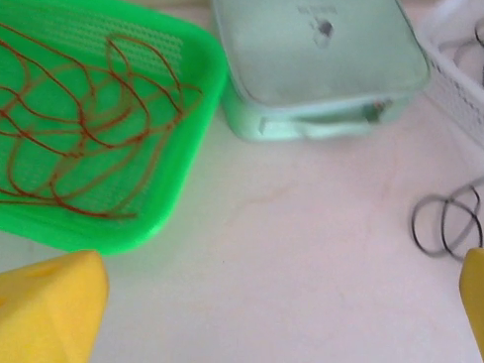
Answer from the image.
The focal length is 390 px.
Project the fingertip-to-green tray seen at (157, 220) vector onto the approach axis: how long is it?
19.8cm
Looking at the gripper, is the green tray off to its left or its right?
left
